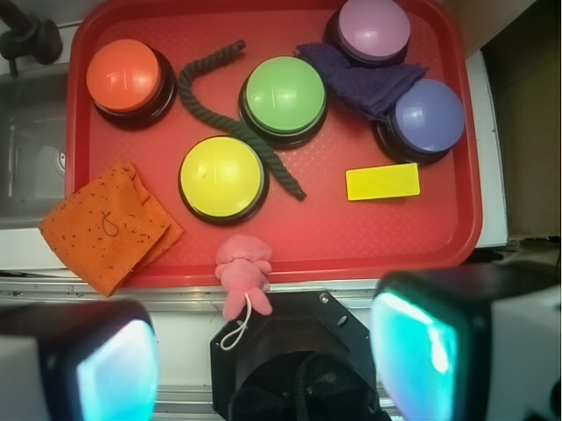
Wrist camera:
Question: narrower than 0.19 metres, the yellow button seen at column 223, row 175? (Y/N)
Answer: Y

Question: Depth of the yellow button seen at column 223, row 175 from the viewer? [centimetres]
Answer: around 25.7 centimetres

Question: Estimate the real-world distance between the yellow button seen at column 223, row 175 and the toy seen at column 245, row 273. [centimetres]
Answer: around 8.7 centimetres

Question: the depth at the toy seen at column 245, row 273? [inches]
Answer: around 9.5 inches

